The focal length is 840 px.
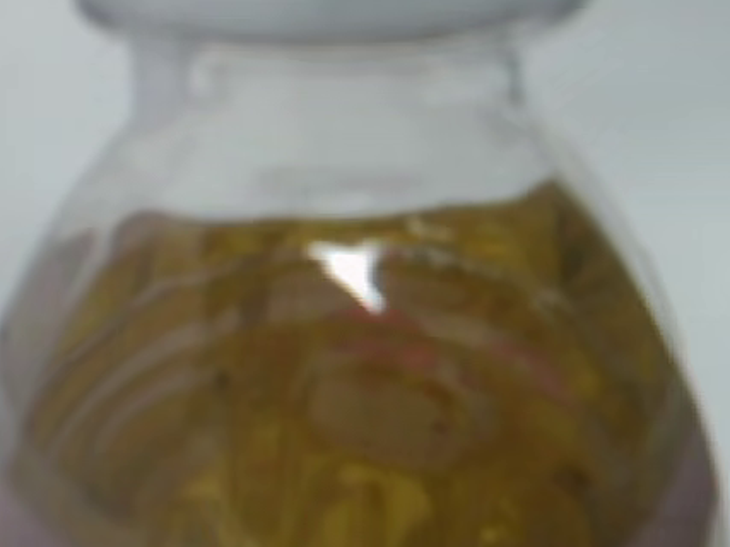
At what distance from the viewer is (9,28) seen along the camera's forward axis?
442 mm

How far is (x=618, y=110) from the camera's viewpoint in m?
0.30

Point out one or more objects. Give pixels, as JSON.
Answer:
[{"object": "bottle", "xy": [342, 464]}]

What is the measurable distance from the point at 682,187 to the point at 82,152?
0.789ft

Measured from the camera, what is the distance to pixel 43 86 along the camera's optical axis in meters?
0.40

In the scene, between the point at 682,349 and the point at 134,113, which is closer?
the point at 682,349

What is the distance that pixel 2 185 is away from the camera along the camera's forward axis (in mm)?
361

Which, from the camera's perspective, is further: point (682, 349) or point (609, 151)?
point (609, 151)

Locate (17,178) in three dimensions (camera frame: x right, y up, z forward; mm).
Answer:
(-152, 42, 362)

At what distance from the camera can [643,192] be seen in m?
0.27

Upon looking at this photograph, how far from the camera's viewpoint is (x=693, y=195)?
269 mm

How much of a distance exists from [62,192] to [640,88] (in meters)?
0.23

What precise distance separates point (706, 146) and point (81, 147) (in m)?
0.25

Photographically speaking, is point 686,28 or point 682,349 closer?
point 682,349

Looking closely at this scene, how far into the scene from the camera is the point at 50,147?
36.9cm

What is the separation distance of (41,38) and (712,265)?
34.0cm

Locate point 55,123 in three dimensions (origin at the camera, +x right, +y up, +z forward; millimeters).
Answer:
(-142, 69, 379)

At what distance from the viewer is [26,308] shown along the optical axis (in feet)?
1.02
